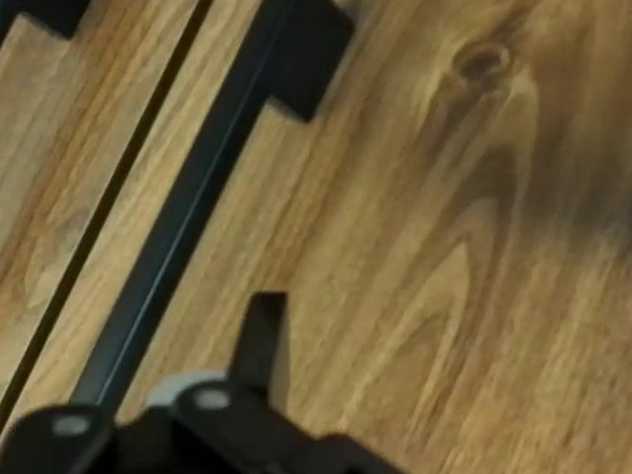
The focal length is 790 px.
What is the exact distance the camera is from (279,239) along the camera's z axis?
0.231 meters

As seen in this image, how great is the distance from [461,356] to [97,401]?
10.8cm

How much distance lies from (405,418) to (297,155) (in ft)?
0.274

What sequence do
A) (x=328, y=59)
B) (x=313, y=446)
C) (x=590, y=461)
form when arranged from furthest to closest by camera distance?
(x=328, y=59) → (x=590, y=461) → (x=313, y=446)

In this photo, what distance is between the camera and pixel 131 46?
28.2cm

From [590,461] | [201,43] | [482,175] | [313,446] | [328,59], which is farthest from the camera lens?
[201,43]

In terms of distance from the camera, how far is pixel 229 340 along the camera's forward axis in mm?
231

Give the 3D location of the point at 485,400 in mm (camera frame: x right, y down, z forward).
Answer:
(42, 40, 195)

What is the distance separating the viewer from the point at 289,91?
0.744 ft

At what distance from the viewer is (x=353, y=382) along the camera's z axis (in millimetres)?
211

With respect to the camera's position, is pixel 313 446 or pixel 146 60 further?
pixel 146 60

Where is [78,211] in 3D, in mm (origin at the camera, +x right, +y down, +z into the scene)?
(-81, -9, 272)

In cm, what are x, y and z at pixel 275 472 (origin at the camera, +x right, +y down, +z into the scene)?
(-0.5, 2.7, 9.1)

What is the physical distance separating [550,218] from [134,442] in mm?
126

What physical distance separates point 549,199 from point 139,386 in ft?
0.427

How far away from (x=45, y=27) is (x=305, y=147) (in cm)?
11.6

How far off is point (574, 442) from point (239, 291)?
0.335 feet

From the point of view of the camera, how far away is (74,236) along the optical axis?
27.0 cm

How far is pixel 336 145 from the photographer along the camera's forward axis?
23.2cm

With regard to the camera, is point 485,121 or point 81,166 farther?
point 81,166

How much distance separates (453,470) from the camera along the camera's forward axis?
7.63 inches

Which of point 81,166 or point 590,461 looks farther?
point 81,166

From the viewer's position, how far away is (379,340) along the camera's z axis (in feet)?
0.690
